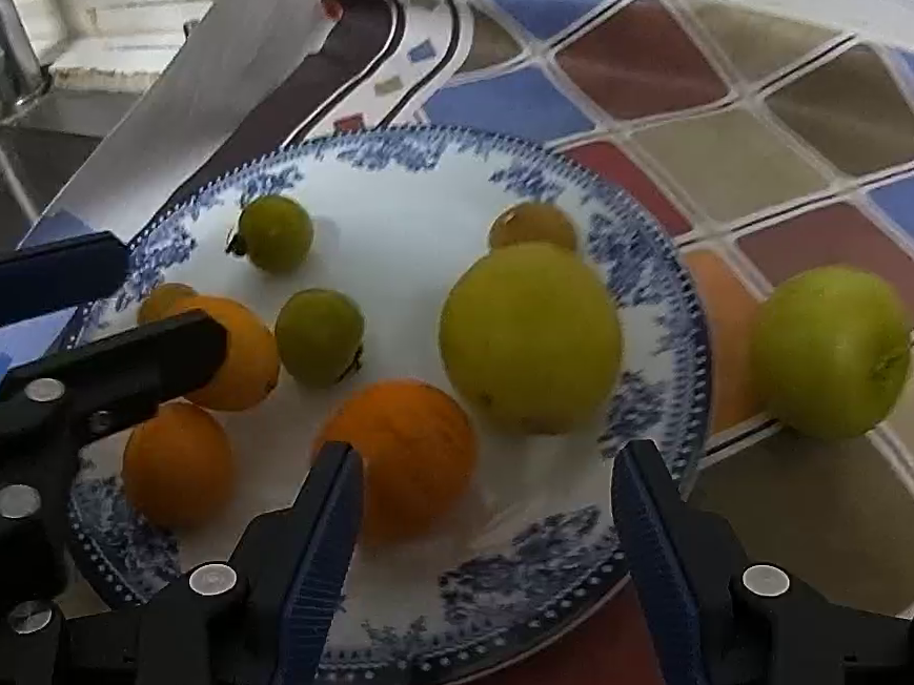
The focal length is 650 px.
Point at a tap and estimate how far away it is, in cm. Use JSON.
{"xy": [2, 59], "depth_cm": 38.4}
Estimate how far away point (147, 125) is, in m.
0.268
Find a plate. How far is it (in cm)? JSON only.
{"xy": [522, 557], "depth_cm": 14.9}
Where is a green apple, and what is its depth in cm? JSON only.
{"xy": [832, 338], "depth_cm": 15.0}
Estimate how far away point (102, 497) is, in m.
0.161
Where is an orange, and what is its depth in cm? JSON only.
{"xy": [411, 433], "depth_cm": 14.9}
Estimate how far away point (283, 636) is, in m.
0.070
